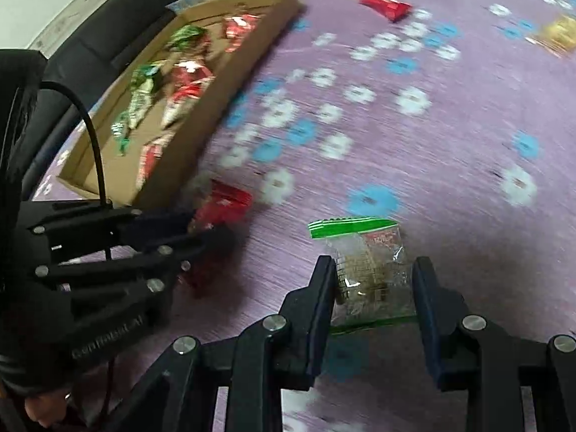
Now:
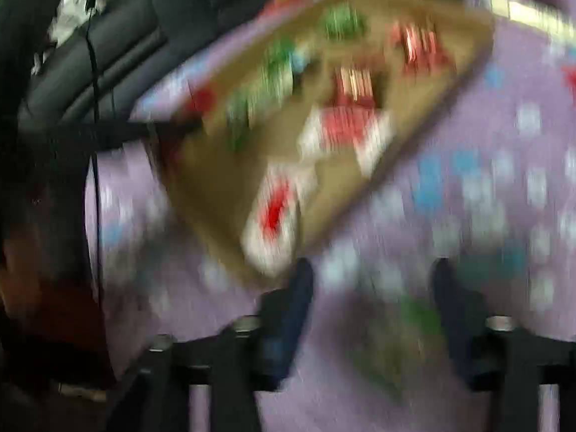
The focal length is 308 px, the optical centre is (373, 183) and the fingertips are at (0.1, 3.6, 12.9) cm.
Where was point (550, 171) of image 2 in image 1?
[338, 66]
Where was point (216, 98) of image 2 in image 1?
[102, 122]
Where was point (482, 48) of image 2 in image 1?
[282, 5]
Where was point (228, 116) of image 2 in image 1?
[113, 129]
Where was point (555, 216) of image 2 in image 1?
[342, 93]
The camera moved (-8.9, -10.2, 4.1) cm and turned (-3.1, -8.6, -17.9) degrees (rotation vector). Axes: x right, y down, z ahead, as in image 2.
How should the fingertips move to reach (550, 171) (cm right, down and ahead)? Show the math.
Same point in image 1: (338, 66)
Lens distortion: too large to triangulate
Depth by eye ≈ 19.9 cm
Right of the camera ≈ 13.0 cm
Down from the camera ≈ -0.9 cm
From the fingertips = (right, down, depth) - fingertips = (13.0, -0.9, 19.9) - (0.1, 3.6, 12.9) = (12.9, -4.5, 7.0) cm
Between the fingers? no
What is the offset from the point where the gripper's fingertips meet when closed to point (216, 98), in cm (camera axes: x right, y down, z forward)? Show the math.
Same point in image 1: (102, 122)
Lens distortion: too large to triangulate
Depth by eye ≈ 26.4 cm
Right of the camera ≈ -15.3 cm
Down from the camera ≈ -8.3 cm
From the fingertips = (right, down, depth) - fingertips = (-15.3, -8.3, 26.4) - (0.1, 3.6, 12.9) = (-15.4, -11.9, 13.5) cm
Between the fingers? no
